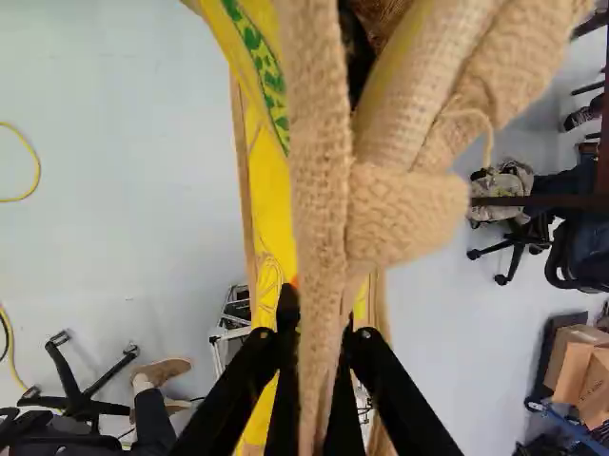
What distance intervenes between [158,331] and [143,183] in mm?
756

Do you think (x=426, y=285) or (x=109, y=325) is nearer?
(x=109, y=325)

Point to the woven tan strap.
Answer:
[323,142]

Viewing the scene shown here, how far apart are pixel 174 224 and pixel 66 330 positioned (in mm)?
748

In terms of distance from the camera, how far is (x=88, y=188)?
1.032 m

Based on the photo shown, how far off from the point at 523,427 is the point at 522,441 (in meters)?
0.168

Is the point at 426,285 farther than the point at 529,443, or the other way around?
the point at 529,443

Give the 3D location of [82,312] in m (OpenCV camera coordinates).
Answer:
(-1.144, 0.366, 1.100)

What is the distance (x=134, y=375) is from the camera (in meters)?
1.132

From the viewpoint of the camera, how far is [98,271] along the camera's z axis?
1.092 metres

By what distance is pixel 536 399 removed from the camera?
193.1cm

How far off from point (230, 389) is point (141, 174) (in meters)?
1.301

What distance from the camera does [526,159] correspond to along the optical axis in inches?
61.01

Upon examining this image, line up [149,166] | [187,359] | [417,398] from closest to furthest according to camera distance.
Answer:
[417,398], [149,166], [187,359]

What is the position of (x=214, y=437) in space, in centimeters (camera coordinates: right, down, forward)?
(-3.6, 7.3, 8.2)

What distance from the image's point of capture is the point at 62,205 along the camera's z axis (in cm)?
101.8

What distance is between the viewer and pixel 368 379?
11.8 centimetres

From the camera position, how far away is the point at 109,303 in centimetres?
112.2
